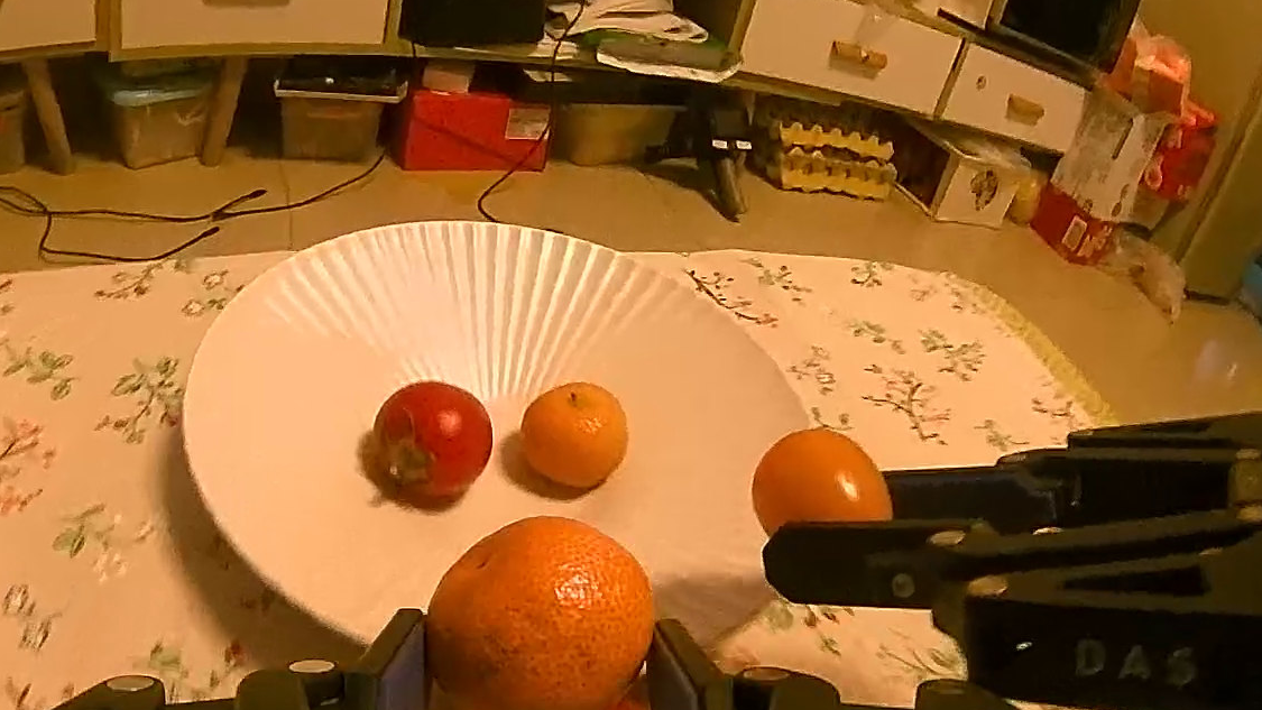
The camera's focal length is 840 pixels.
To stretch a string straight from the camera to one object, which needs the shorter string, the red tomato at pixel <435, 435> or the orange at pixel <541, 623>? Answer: the orange
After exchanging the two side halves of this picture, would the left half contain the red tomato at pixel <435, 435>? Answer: no
